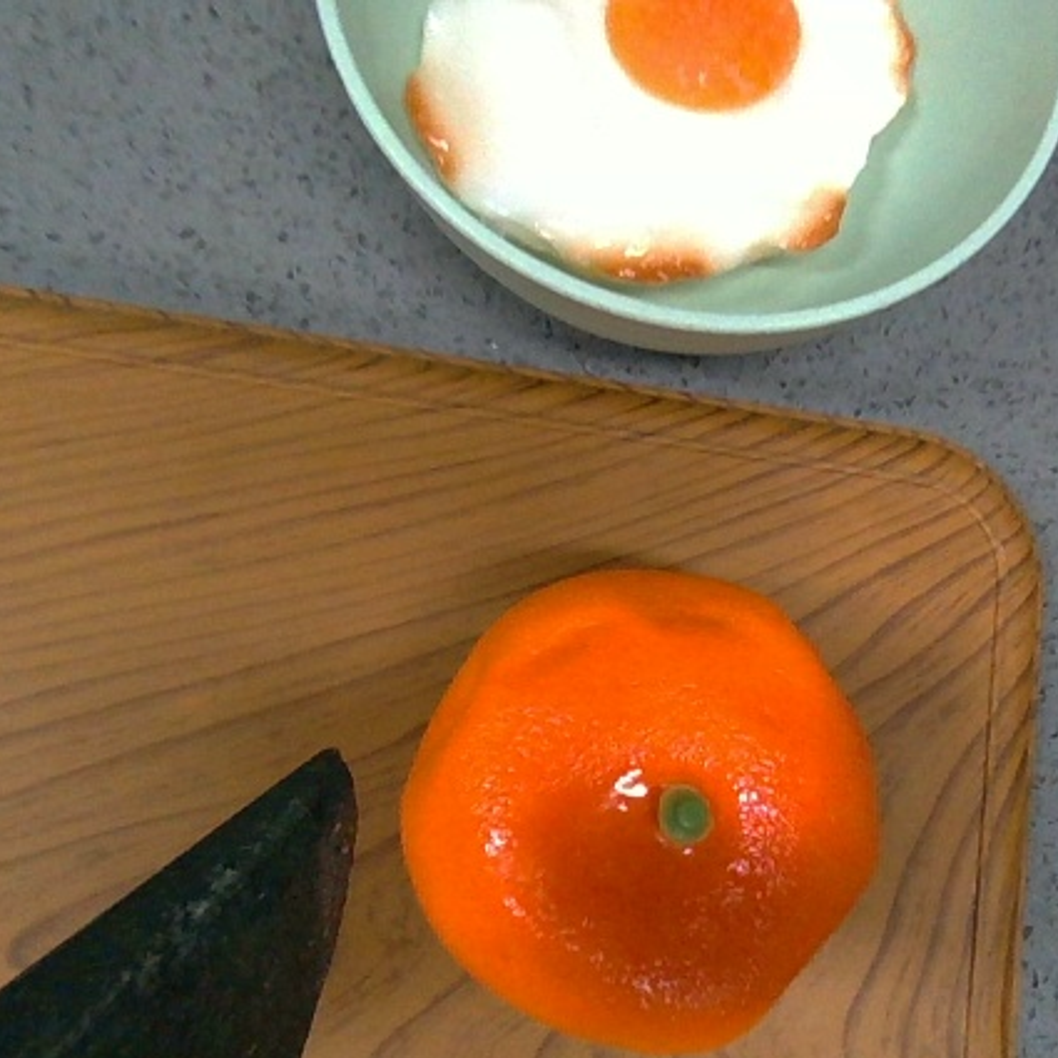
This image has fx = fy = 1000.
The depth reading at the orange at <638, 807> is 13.6 centimeters.
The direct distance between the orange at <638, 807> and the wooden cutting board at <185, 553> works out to 10.7 centimeters.
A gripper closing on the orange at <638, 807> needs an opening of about 6.7 centimeters.
